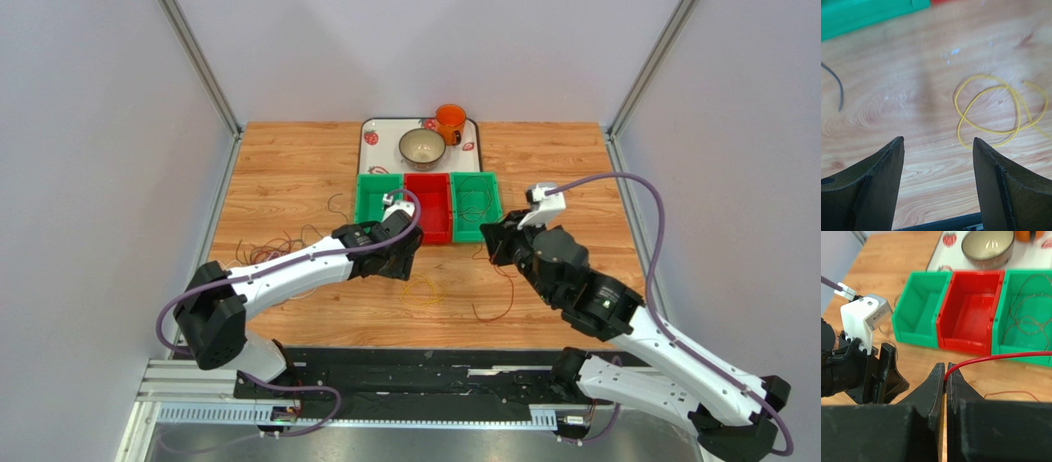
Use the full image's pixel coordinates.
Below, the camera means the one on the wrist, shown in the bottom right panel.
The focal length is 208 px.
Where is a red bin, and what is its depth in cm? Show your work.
Position in the image: (971, 315)
Opposite edges: (960, 352), (975, 271)
Size in the image = √((975 − 960)² + (352 − 271)²) = 82 px
Actual size ≈ 18.3 cm
Distance = focal length × actual size ÷ size in the image = 208 × 18.3 ÷ 82 = 46.4 cm
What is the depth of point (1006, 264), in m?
0.533
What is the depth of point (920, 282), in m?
0.547
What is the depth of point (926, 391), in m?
0.093
